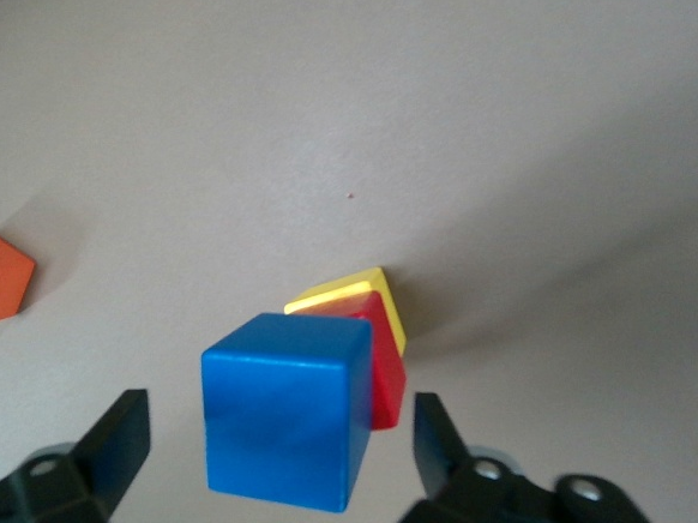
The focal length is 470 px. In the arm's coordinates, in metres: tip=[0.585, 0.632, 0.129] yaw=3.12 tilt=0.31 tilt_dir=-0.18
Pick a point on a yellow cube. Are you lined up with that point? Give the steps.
Yellow cube: pixel (371, 280)
Where the gripper would land: (286, 405)
Offset right in the picture ≈ 0.013 m
Offset up in the picture ≈ 0.031 m
Picture right, in the arm's axes = (cos(yaw), sin(yaw)) = (cos(3.12), sin(3.12)) = (-1.000, 0.022)
Picture up, in the arm's axes = (-sin(yaw), cos(yaw)) = (-0.022, -1.000)
Move = offset right × picture right + offset up × picture up = 0.013 × (-1.000, 0.022) + 0.031 × (-0.022, -1.000) = (-0.014, -0.031) m
Target = tip + move = (0.585, 0.632) + (-0.014, -0.031) = (0.571, 0.601) m
Distance to move = √((-0.014)² + (-0.031)²) = 0.034 m
Lined up (within 0.02 m)? 0.034 ≥ 0.02, so no
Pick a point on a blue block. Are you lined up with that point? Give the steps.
Blue block: pixel (286, 379)
Where the gripper would land: (286, 405)
Offset right in the picture ≈ 0.008 m
Offset up in the picture ≈ 0.017 m
Picture right, in the arm's axes = (cos(yaw), sin(yaw)) = (cos(3.12), sin(3.12)) = (-1.000, 0.022)
Picture up, in the arm's axes = (-sin(yaw), cos(yaw)) = (-0.022, -1.000)
Move = offset right × picture right + offset up × picture up = 0.008 × (-1.000, 0.022) + 0.017 × (-0.022, -1.000) = (-0.008, -0.017) m
Target = tip + move = (0.585, 0.632) + (-0.008, -0.017) = (0.577, 0.615) m
Distance to move = √((-0.008)² + (-0.017)²) = 0.019 m
Lined up (within 0.02 m)? 0.019 < 0.02, so yes
